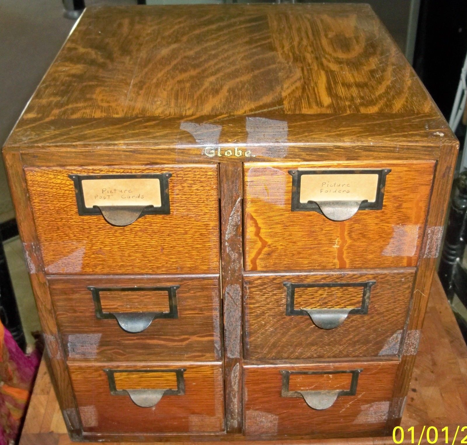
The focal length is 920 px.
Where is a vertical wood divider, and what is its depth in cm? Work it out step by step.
Pixel: (232, 289)
Edge pixels: (230, 164), (234, 431)
Apparent size = sqrt((234 - 230)^2 + (431 - 164)^2) = 267 px
True size ≈ 24.1 cm
Distance from the camera = focal length * true size / apparent size = 920 * 24.1 / 267 = 83.0 cm
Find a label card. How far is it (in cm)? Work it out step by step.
Pixel: (121, 191)
Edge pixels: (83, 191), (160, 191)
Apparent size = 160 - 83 = 77 px
True size ≈ 6.4 cm
Distance from the camera = focal length * true size / apparent size = 920 * 6.4 / 77 = 76.5 cm
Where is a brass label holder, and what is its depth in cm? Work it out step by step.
Pixel: (122, 196)
Edge pixels: (76, 196), (168, 196)
Apparent size = 168 - 76 = 92 px
True size ≈ 7.7 cm
Distance from the camera = focal length * true size / apparent size = 920 * 7.7 / 92 = 77.0 cm
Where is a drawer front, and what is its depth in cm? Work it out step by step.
Pixel: (136, 239)
Edge pixels: (35, 216), (218, 223)
Apparent size = sqrt((218 - 35)^2 + (223 - 216)^2) = 183 px
True size ≈ 15.8 cm
Distance from the camera = focal length * true size / apparent size = 920 * 15.8 / 183 = 79.4 cm
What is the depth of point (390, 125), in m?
0.774
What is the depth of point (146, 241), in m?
0.798
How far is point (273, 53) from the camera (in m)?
0.908
